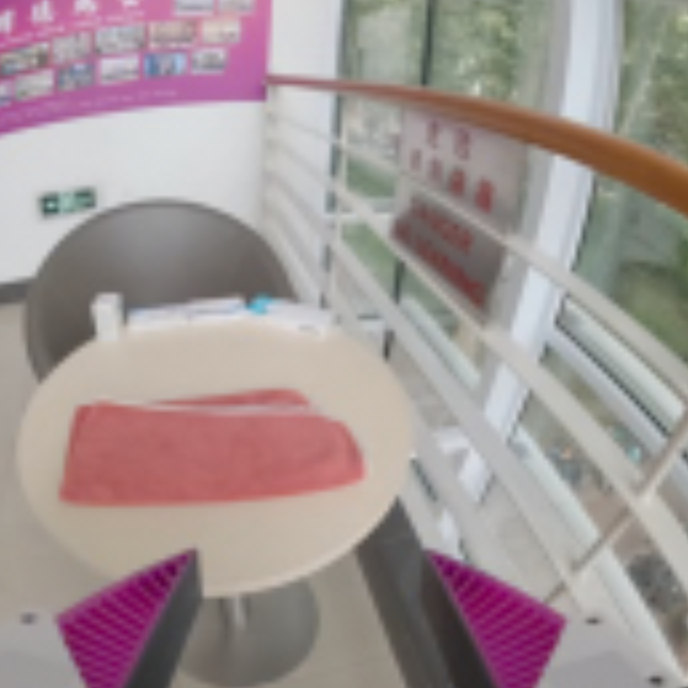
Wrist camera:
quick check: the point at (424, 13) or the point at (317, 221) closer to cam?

point at (317, 221)

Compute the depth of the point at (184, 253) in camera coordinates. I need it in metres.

1.40

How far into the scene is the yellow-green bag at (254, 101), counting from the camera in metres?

not in this picture

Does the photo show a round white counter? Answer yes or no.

yes

